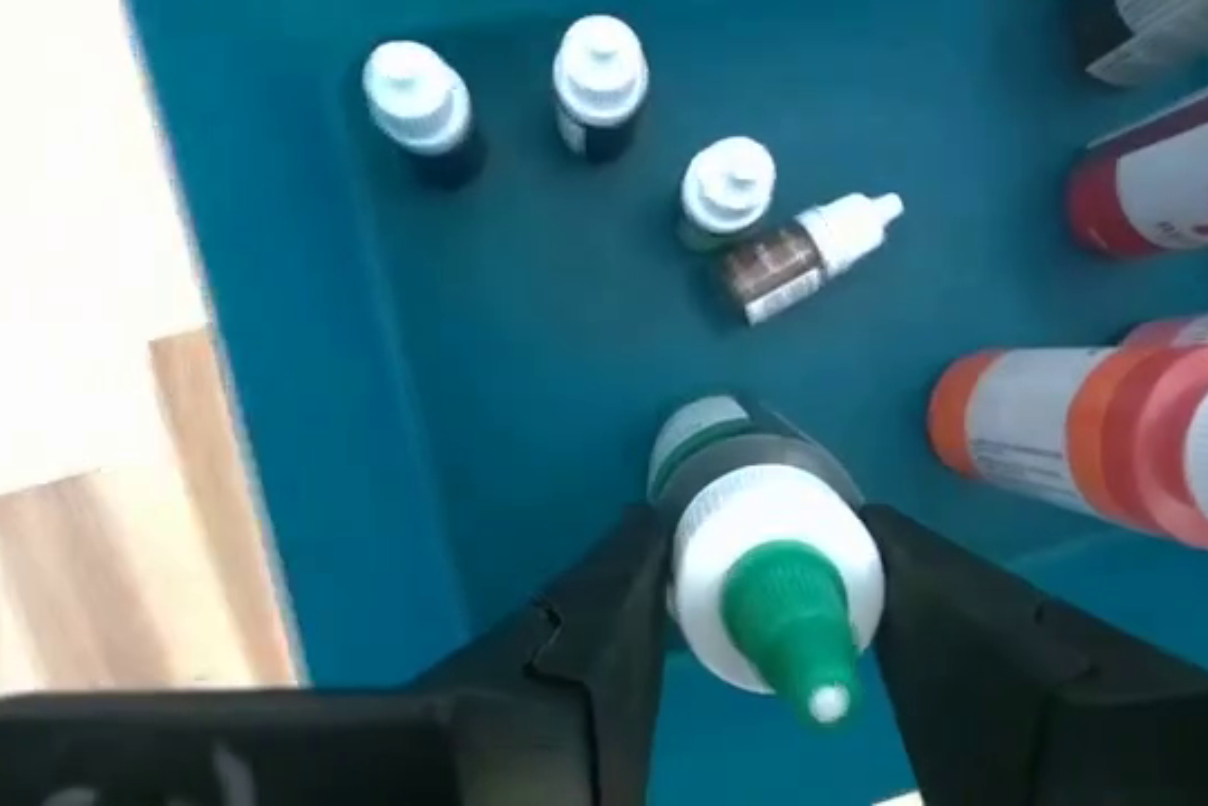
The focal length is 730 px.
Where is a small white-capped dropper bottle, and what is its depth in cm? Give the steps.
Location: (414, 90)
Opposite edges: (394, 139), (461, 81)
Size in pixels = √((461 - 394)² + (139 - 81)²) = 89 px
Actual size ≈ 1.7 cm
Depth = focal length × actual size / size in pixels = 730 × 1.7 / 89 = 13.9 cm
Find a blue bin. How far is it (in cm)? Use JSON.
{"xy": [475, 334], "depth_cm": 17.8}
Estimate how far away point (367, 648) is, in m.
0.13
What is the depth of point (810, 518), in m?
0.09
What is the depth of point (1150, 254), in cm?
18.4
